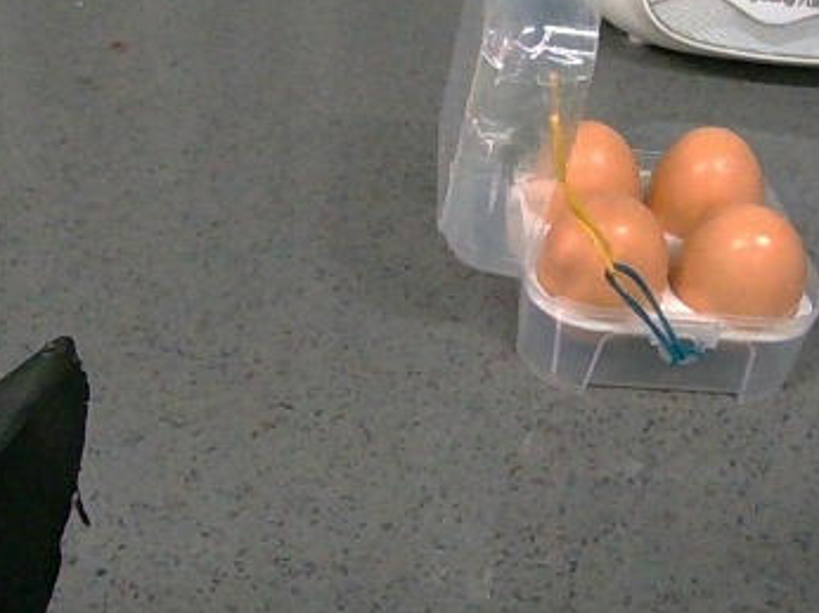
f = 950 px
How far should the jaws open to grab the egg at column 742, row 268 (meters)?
Best guess: 0.040 meters.

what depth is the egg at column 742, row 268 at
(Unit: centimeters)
Approximately 29.9 centimeters.

